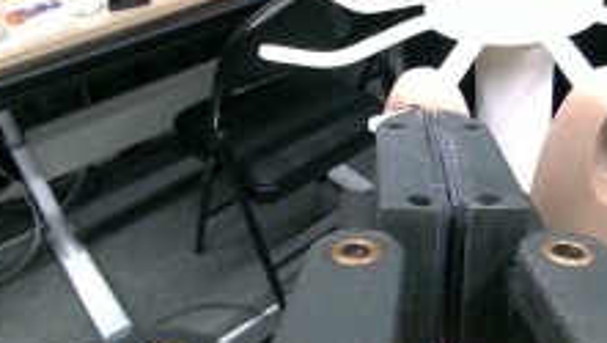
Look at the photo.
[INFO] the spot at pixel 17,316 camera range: 1.62 meters
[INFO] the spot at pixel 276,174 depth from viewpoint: 1.22 meters
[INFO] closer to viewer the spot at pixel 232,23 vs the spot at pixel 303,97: the spot at pixel 232,23
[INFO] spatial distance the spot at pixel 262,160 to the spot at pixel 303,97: 0.26 meters
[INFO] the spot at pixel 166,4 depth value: 1.16 meters
